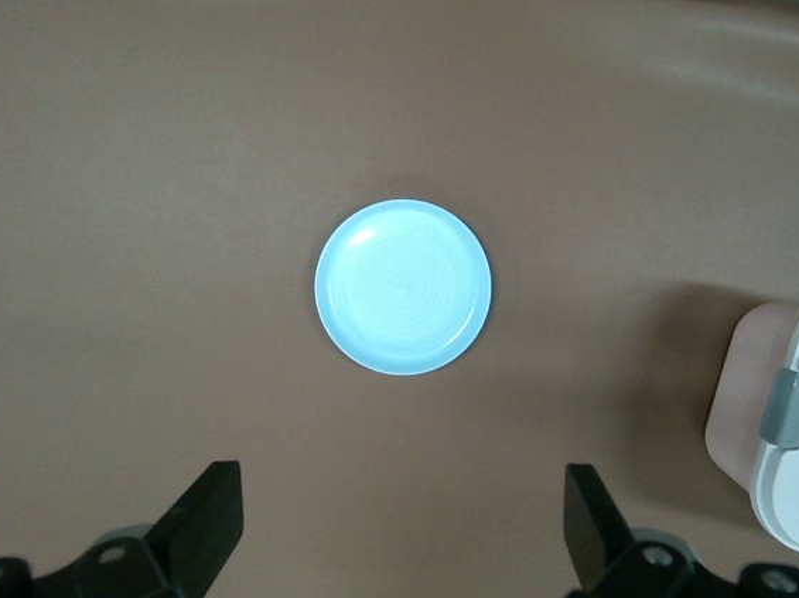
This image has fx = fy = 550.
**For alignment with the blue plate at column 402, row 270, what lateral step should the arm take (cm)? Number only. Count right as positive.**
-2.8

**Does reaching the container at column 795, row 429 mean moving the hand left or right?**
right

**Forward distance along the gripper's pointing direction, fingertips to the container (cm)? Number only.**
28.6

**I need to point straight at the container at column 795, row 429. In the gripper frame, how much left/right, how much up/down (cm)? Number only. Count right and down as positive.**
31.0, 8.2

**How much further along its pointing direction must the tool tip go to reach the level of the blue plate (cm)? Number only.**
43.0

